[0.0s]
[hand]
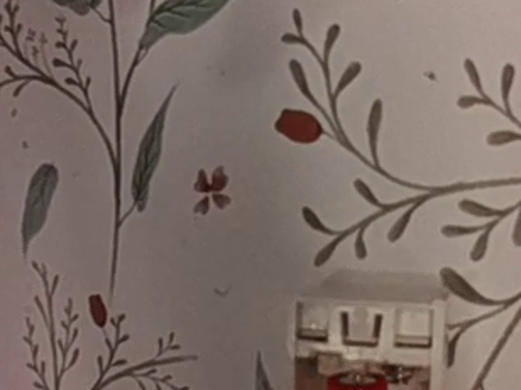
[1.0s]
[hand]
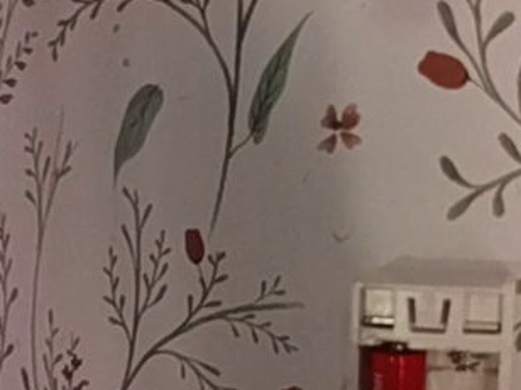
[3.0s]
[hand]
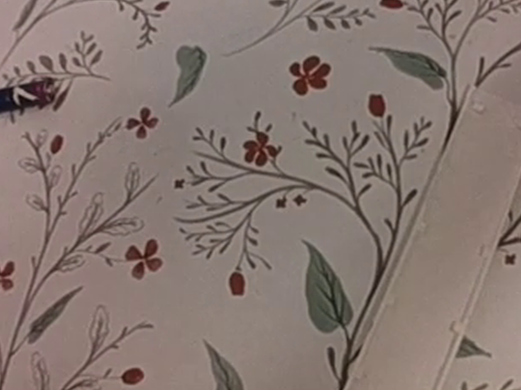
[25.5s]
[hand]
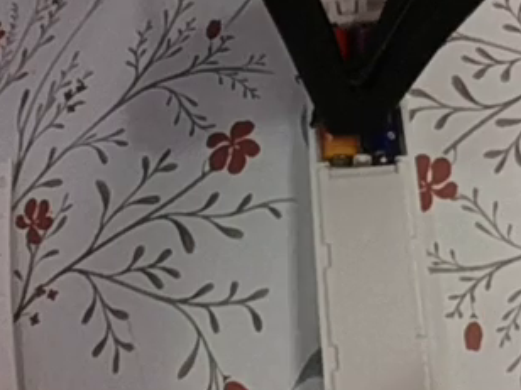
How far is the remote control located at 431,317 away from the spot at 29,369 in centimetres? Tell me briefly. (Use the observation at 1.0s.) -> About 12.1 centimetres.
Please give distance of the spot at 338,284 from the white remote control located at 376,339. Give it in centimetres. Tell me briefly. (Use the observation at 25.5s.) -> Roughly 1.7 centimetres in a straight line.
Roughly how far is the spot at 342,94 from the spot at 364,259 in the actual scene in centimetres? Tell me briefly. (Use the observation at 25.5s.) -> Around 4.2 centimetres.
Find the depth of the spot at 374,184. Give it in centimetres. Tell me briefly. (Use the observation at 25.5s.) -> It's roughly 15.0 centimetres from the lens.
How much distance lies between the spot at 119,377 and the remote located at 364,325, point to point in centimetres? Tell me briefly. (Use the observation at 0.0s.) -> I get 7.4 centimetres.
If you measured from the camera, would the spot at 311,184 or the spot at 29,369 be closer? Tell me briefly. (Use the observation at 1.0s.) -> It looks like the spot at 311,184 is nearer.
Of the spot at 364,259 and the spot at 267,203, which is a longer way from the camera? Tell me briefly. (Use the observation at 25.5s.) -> The spot at 267,203.
